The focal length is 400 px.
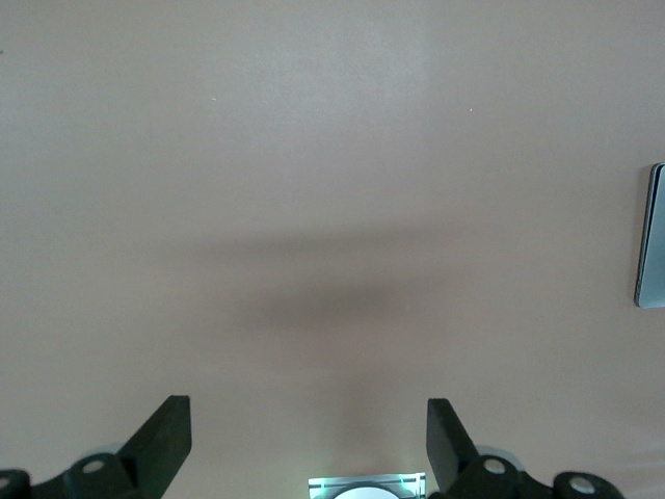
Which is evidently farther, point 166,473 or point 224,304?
point 224,304

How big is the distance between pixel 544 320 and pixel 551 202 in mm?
177

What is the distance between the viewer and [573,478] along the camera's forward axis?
9.8cm

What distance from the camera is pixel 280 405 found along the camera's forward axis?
0.621 meters

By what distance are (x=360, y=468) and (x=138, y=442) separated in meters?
0.623

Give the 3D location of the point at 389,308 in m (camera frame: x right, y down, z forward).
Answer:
(0.077, 0.078, 0.584)

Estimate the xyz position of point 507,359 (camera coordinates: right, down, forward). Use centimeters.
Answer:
(26.2, 16.0, 61.1)

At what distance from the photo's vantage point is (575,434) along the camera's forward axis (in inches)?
25.56

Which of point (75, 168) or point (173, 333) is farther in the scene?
point (173, 333)

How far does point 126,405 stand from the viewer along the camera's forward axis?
2.013 feet

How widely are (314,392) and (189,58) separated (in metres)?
0.491

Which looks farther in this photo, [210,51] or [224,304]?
[224,304]

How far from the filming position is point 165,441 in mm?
128

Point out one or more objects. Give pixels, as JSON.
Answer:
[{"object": "laptop", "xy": [652, 237]}]

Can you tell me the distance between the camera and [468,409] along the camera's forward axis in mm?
631

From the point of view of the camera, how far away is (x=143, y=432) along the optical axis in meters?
0.120

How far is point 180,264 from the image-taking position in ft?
1.833

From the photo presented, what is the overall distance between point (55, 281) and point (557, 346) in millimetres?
739
